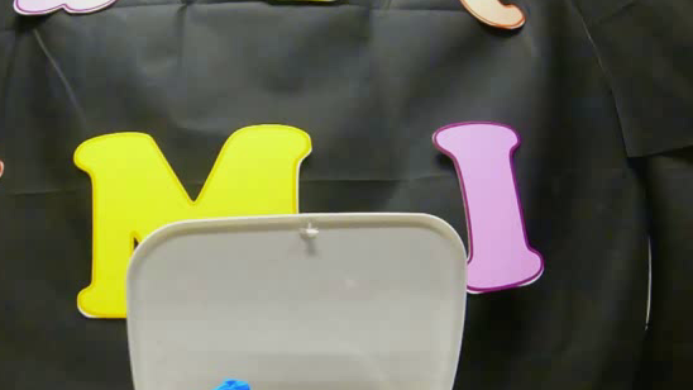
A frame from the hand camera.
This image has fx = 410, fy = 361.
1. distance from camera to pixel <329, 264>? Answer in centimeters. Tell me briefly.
The distance from the camera to pixel <329, 264> is 18.9 cm.
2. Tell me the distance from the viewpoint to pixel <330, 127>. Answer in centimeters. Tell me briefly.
Looking through the camera, pixel <330, 127> is about 58.0 cm away.
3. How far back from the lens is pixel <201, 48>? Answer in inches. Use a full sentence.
In this image, the depth of pixel <201, 48> is roughly 22.1 in.
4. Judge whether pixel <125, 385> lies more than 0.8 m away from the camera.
no
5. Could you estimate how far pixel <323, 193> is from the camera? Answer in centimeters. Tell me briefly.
From the lens, pixel <323, 193> is about 54.5 cm away.
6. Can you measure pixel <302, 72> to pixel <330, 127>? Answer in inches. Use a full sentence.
A string stretched from pixel <302, 72> to pixel <330, 127> would measure 4.4 in.
